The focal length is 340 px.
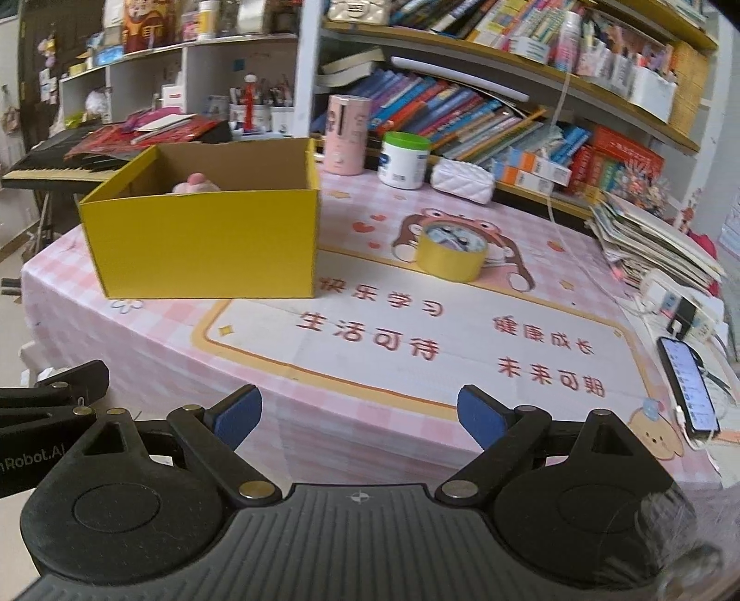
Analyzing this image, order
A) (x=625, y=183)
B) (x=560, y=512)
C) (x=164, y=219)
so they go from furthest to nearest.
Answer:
1. (x=625, y=183)
2. (x=164, y=219)
3. (x=560, y=512)

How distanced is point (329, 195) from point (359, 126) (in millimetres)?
173

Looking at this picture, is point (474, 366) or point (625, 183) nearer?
point (474, 366)

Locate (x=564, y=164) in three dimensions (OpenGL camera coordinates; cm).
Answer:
(48.8, 33.9, -66.0)

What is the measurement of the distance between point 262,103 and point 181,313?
0.837m

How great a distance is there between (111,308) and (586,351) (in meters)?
0.549

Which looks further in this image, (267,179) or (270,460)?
(267,179)

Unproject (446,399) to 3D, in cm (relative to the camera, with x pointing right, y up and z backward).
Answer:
(7.5, -7.9, -28.1)

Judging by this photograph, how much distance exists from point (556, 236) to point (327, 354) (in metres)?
0.552

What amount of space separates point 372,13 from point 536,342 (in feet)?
2.265

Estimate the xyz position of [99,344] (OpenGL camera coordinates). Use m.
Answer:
(-0.321, -0.046, -0.340)

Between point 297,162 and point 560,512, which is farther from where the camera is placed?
point 297,162

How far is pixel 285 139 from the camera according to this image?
43.8 centimetres

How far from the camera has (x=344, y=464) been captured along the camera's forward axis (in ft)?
0.959

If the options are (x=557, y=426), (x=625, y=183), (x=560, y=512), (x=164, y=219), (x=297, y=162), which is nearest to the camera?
(x=560, y=512)

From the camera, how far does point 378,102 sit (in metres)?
0.711

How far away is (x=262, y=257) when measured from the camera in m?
0.318

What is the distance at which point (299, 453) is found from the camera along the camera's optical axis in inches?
12.18

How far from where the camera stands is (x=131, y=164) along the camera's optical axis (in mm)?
337

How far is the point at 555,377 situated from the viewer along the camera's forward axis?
1.023 feet

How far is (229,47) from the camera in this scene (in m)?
0.836

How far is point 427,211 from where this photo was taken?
57.9 cm

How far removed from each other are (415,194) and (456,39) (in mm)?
353
